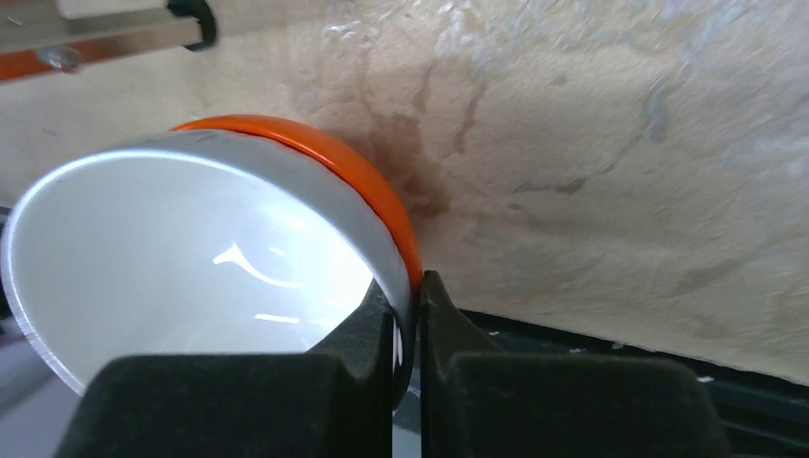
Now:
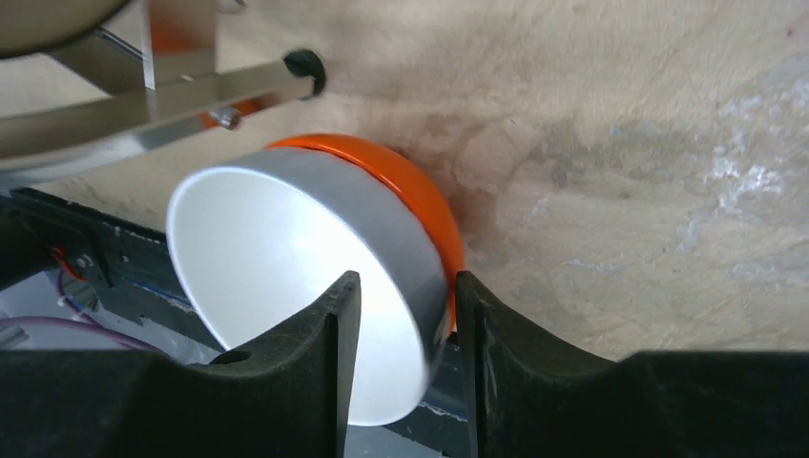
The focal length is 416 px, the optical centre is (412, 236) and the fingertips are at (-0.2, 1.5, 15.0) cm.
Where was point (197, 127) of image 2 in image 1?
[19, 70]
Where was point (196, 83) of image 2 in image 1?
[28, 28]
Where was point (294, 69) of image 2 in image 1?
[176, 13]
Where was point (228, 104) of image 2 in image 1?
[60, 43]
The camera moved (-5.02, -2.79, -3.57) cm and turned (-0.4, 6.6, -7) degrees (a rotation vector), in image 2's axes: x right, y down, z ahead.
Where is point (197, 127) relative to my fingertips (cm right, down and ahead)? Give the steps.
In image 1: (19, 70)
Lens distortion: small
Corrected for the turn = (19, 70) rotated by (0.4, -6.6, 7) degrees = (-57, -11)
Disparity in x = -57 − 197 = -254 px
Pixels from centre = -57 − 412 = -469 px
Depth = (focal length × move right − pixels from centre × move ahead) / disparity = (416 × (-5.02) − (-469) × (-3.57)) / (-254) = (-2088.32 − 1674.33) / (-254) = -3762.65 / (-254) = 14.8 cm
Right of the camera ≈ -7.8 cm
Down from the camera ≈ -3.9 cm
Offset = (right, down, depth) − fingertips = (-7.8, -3.9, 14.8) − (-0.2, 1.5, 15.0) = (-7.6, -5.4, -0.2) cm
Between the fingers? no
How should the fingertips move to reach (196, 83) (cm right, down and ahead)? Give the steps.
In image 1: (28, 28)
Lens distortion: small
Corrected for the turn = (28, 28) rotated by (0.4, -6.6, 7) degrees = (-40, -56)
Disparity in x = -40 − 196 = -236 px
Pixels from centre = -40 − 412 = -452 px
Depth = (focal length × move right − pixels from centre × move ahead) / disparity = (416 × (-5.02) − (-452) × (-3.57)) / (-236) = (-2088.32 − 1613.64) / (-236) = -3701.96 / (-236) = 15.7 cm
Right of the camera ≈ -8.3 cm
Down from the camera ≈ -5.8 cm
Offset = (right, down, depth) − fingertips = (-8.3, -5.8, 15.7) − (-0.2, 1.5, 15.0) = (-8.1, -7.3, 0.7) cm
Between the fingers? no
